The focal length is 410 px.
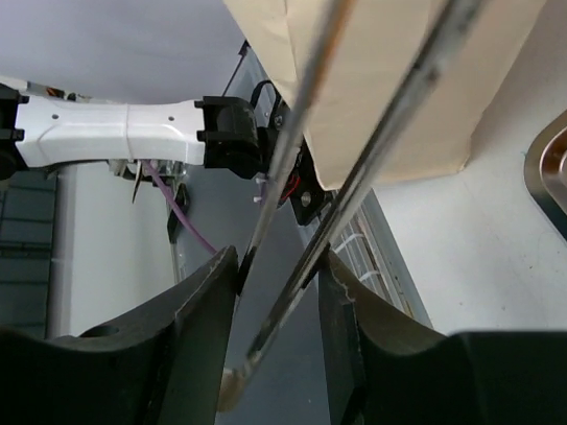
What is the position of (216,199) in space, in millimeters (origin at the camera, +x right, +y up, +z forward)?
(-134, 25, 828)

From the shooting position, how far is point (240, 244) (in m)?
0.711

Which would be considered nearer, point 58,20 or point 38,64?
point 58,20

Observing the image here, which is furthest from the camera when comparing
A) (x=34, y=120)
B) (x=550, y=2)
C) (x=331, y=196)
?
(x=331, y=196)

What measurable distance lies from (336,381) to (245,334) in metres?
0.602

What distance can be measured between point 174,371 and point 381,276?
0.380 meters

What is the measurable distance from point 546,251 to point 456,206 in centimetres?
8.4

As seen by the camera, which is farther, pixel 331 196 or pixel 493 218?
pixel 331 196

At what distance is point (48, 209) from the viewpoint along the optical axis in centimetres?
248.7

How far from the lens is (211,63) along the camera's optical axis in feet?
2.567

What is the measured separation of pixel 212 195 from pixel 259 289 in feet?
0.930

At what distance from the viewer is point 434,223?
1.225ft

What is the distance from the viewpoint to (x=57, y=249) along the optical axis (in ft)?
7.943

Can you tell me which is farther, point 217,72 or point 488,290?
point 217,72

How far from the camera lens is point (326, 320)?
10.9 cm

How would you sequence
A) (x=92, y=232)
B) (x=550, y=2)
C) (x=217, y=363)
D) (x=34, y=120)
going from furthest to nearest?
(x=92, y=232), (x=34, y=120), (x=550, y=2), (x=217, y=363)

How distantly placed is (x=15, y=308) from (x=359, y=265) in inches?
87.01

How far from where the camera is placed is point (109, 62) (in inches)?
28.65

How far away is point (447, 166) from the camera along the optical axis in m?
0.349

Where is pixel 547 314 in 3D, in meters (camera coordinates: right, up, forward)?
(0.188, -0.073, 0.283)

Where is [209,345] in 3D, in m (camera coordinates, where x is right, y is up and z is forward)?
(-0.018, -0.033, 0.101)

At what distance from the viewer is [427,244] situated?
37.8cm

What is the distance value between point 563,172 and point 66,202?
2819 millimetres
